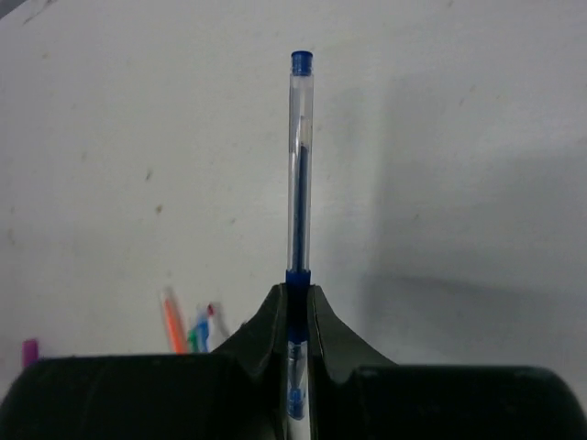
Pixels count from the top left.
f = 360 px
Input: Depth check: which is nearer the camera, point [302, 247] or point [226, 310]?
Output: point [302, 247]
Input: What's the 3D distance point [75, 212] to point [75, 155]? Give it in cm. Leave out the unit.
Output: 5.1
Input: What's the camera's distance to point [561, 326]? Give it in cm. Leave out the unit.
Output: 13.7
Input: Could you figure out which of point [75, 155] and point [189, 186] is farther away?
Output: point [75, 155]
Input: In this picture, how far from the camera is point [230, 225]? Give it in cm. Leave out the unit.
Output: 22.5
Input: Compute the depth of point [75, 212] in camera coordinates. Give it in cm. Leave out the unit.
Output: 32.7
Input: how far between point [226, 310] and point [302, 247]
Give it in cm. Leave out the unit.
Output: 11.3
